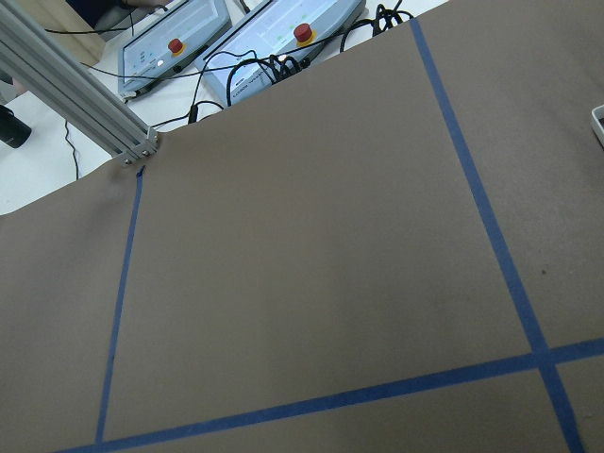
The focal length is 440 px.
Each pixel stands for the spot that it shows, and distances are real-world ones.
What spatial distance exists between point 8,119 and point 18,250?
62.9 cm

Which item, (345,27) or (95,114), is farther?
(345,27)

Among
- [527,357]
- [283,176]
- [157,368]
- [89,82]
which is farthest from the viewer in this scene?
[89,82]

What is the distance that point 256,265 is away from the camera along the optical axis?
43.3cm

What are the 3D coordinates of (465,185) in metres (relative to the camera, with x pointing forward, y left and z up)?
(0.371, -0.138, 0.034)

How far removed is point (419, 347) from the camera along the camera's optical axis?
0.32 meters

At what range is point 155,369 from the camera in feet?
1.40

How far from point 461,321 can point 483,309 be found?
1.8 cm

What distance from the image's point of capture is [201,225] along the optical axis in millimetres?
499

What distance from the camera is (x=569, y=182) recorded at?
0.33 m

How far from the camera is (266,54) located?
75.5 cm

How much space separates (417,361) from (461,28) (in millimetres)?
353

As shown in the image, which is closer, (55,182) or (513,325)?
(513,325)

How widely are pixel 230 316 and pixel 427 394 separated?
194mm

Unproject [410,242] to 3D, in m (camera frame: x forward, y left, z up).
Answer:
(0.368, -0.090, -0.014)

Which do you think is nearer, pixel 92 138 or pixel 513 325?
pixel 513 325

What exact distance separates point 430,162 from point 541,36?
0.537 ft

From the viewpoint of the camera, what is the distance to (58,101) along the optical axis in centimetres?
52.6

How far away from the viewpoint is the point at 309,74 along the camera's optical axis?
1.795ft

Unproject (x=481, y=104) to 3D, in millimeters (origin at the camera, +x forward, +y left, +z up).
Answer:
(405, -166, 112)

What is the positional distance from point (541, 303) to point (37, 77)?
0.56 metres

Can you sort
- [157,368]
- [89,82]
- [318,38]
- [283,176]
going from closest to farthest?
[157,368] < [283,176] < [89,82] < [318,38]

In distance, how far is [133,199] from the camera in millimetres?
587
